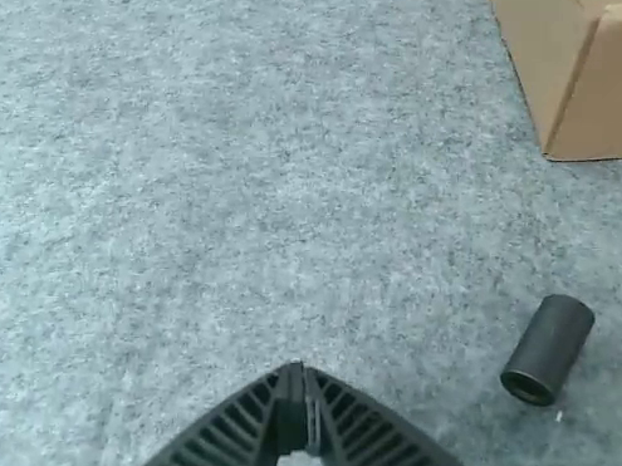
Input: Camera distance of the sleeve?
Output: approx. 0.178 m
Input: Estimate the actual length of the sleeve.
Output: approx. 0.037 m
